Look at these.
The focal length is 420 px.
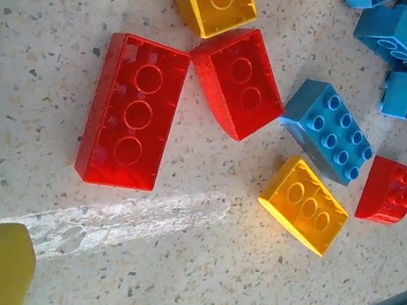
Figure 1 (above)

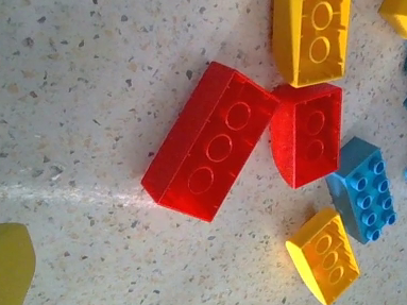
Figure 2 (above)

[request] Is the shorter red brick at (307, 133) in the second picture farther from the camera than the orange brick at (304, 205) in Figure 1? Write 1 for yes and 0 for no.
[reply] 0
